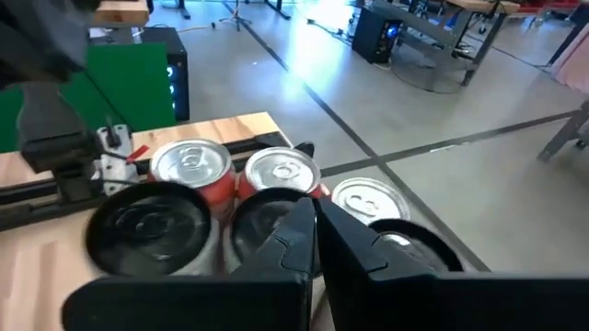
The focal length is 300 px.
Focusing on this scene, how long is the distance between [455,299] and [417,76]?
3.42 metres

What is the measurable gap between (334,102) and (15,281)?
7.751 feet

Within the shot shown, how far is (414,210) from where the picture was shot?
68.20 inches

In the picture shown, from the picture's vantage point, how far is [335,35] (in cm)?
369.6

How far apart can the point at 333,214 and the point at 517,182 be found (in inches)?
97.97

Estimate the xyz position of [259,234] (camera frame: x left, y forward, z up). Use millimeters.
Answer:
(16, 140, -34)

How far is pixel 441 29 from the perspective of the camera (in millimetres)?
2854

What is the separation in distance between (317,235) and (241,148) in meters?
0.54

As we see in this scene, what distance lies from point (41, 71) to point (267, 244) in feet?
0.34

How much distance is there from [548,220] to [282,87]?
209.2cm

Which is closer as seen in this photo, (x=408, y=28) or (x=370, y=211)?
(x=370, y=211)

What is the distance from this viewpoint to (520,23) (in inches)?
199.09

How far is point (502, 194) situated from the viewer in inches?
75.96

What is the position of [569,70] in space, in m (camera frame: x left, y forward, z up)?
(-3.167, 3.405, 1.060)

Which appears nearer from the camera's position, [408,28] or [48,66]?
[48,66]

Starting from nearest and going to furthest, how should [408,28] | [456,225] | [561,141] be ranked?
[456,225] < [561,141] < [408,28]

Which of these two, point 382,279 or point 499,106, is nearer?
point 382,279

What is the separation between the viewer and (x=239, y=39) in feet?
10.87

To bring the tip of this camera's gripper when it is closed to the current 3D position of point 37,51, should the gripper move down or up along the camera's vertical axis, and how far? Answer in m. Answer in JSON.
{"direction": "up", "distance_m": 0.057}

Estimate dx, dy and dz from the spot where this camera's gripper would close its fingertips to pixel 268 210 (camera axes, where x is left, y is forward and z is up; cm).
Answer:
(2.3, 4.3, -0.5)

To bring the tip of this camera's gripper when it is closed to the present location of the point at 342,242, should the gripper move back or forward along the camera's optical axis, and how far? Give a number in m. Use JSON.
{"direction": "back", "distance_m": 0.036}

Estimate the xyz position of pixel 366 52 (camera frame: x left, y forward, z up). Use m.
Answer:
(-0.801, 3.270, 1.203)

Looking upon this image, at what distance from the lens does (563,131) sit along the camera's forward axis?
2153mm

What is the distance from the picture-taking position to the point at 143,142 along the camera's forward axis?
2.009 ft

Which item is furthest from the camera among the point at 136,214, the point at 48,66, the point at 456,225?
the point at 456,225

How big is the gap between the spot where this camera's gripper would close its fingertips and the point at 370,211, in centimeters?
10.9

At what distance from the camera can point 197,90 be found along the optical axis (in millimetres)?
2393
